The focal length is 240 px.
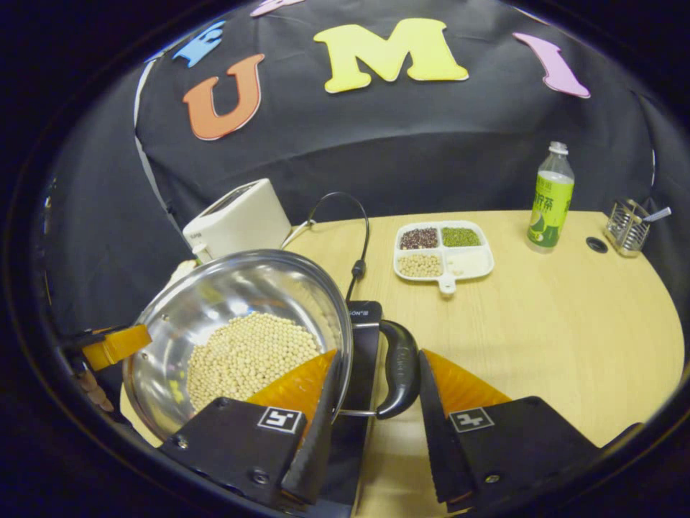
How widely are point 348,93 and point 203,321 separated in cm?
60.6

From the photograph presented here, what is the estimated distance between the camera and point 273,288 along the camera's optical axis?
259 millimetres

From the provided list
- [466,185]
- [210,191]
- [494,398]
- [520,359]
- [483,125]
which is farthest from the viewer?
[210,191]

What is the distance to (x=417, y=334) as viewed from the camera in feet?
0.84

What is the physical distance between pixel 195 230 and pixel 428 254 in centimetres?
38.6

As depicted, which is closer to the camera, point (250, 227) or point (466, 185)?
point (250, 227)

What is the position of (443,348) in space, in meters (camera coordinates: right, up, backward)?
(0.110, -0.118, -0.230)

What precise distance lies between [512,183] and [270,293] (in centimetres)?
61.9

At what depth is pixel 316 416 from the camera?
0.250ft

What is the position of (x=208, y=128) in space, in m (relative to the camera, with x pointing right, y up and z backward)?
(-0.439, 0.451, -0.508)

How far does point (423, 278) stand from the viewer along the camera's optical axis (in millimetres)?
312

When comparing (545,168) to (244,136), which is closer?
(545,168)

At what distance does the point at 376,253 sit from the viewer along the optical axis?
410 millimetres

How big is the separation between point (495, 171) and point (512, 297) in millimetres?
406

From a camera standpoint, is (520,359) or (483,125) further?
(483,125)

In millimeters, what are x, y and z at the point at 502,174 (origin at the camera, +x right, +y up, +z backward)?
(392, 253, -454)

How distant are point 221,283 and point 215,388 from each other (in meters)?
0.15

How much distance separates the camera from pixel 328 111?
468 millimetres

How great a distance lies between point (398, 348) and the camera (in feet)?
0.44

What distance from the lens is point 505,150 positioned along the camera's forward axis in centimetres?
41.0

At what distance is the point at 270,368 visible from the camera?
0.20 metres

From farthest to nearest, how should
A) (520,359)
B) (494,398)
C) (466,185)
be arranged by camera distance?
(466,185) → (520,359) → (494,398)

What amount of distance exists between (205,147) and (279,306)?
66.6 cm
